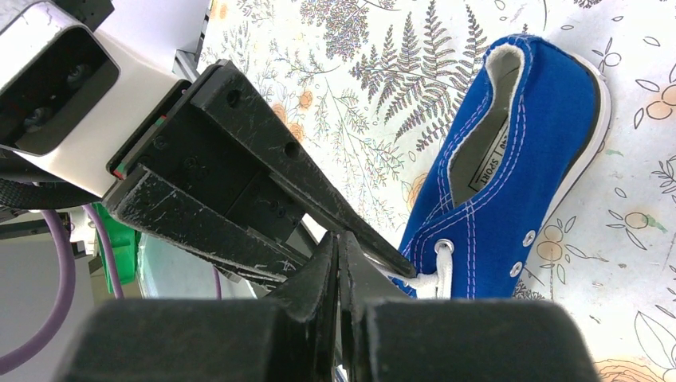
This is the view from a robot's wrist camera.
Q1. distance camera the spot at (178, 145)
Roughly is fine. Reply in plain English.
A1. 14cm, roughly.

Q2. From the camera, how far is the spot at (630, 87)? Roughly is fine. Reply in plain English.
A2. Approximately 16cm.

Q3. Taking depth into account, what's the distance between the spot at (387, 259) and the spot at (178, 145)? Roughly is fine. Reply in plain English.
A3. About 10cm, straight-line.

